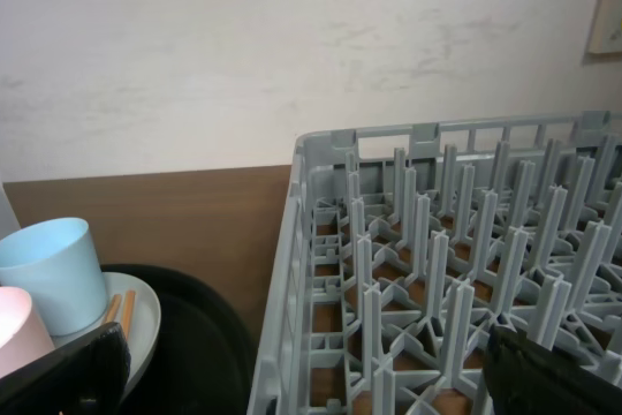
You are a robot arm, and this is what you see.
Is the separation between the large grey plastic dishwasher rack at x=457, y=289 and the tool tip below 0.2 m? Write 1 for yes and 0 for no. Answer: 1
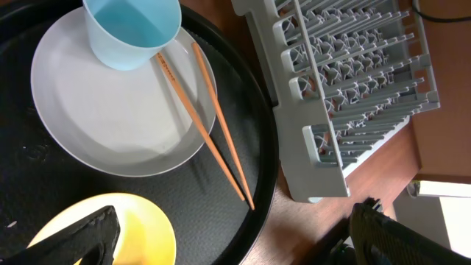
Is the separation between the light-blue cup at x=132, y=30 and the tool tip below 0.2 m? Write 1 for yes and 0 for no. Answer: 0
